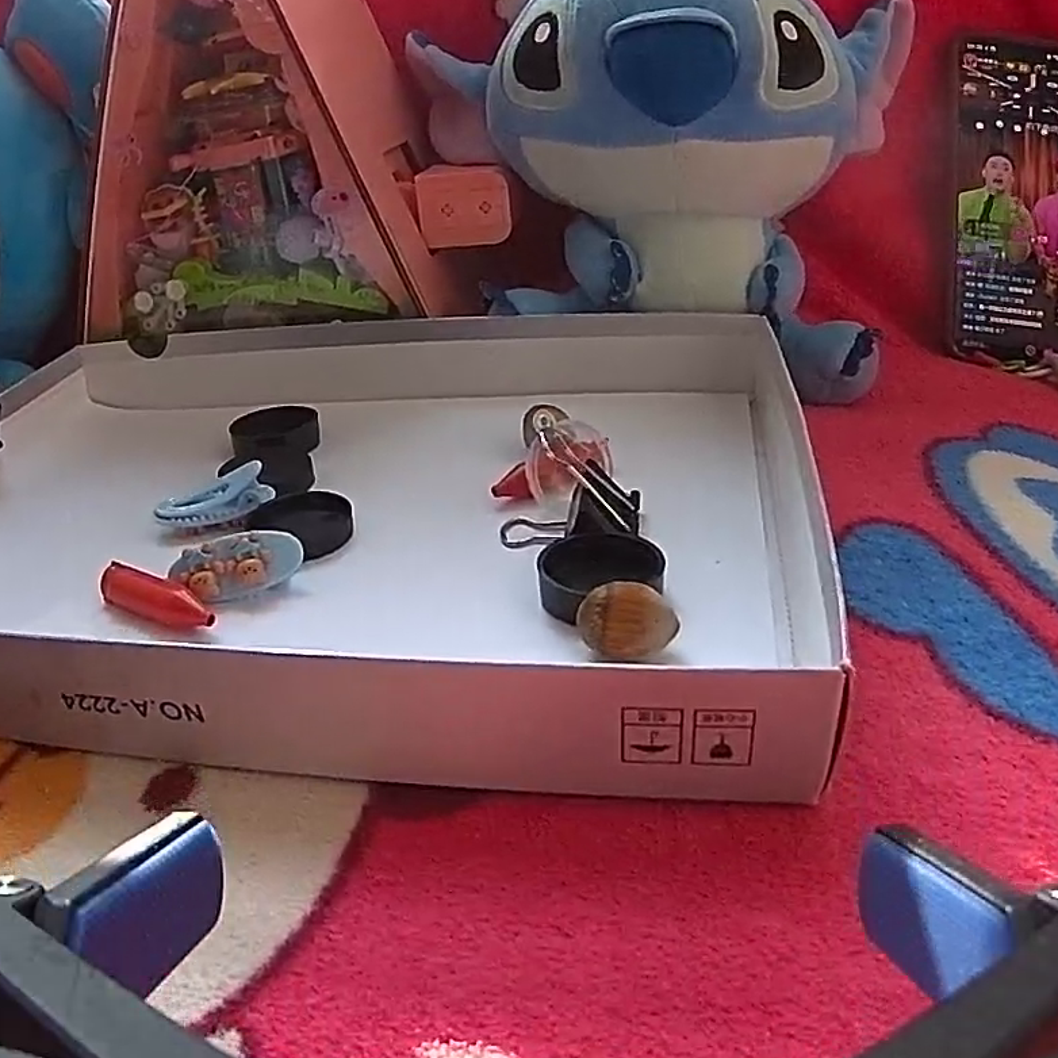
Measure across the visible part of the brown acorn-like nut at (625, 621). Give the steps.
Real span ≈ 2.3 cm
Opposite edges: (578, 621), (677, 621)
Span in the image = 677 − 578 = 99 px
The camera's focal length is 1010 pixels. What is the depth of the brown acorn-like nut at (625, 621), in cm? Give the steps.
Distance from the camera = focal length × real span / span in the image = 1010 × 2.3 / 99 = 23.5 cm
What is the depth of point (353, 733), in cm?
20.1
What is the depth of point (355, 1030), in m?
0.159
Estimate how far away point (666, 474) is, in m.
0.325
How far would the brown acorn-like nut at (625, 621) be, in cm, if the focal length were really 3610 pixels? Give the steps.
Distance from the camera = focal length × real span / span in the image = 3610 × 2.3 / 99 = 83.9 cm
